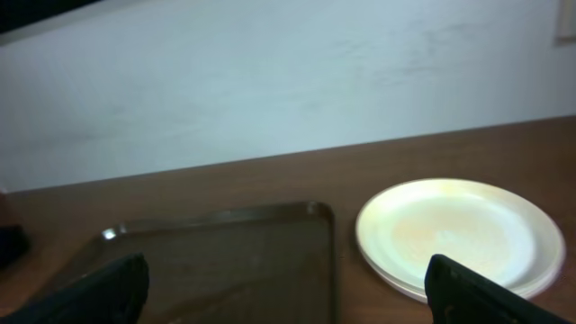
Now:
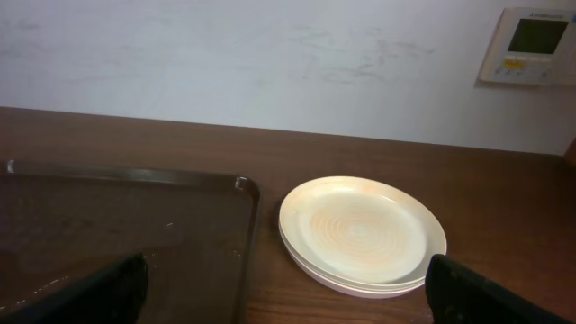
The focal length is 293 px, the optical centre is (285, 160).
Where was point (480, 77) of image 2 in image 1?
[558, 35]
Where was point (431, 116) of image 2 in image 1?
[506, 93]
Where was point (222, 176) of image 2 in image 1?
[295, 204]
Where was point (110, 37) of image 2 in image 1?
[177, 101]
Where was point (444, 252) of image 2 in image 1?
[558, 246]
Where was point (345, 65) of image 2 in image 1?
[392, 66]
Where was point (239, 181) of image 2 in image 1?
[311, 206]
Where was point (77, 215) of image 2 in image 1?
[179, 262]
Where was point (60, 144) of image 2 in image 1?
[156, 201]
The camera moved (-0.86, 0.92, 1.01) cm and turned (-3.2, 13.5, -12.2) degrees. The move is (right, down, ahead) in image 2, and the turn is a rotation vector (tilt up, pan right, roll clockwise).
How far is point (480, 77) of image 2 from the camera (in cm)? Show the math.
Match in image 1: (558, 35)
Lens distortion: small
Without the rotation = (558, 35) rotated by (3.2, -13.5, 12.2) degrees = (472, 84)
Shift in x = 472 - 480 = -8 px, too small to triangulate
Depth ≈ 54.7 cm
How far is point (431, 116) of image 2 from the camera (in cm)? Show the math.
Match in image 1: (506, 93)
Lens distortion: small
Without the rotation = (506, 93) rotated by (3.2, -13.5, 12.2) degrees = (423, 122)
Shift in x = 423 - 431 = -8 px, too small to triangulate
Depth ≈ 59.0 cm
